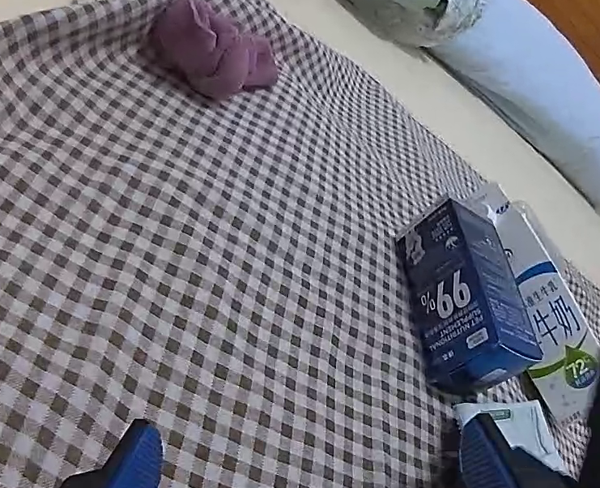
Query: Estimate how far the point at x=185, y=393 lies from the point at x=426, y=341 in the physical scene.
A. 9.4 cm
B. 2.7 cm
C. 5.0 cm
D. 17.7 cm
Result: D
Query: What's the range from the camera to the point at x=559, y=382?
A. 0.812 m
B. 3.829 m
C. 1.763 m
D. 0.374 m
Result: D
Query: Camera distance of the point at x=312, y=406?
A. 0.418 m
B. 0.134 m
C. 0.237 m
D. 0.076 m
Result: C
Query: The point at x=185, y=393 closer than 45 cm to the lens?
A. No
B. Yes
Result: B
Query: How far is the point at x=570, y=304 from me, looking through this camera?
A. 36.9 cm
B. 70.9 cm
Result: A
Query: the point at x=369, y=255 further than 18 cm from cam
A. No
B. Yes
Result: B
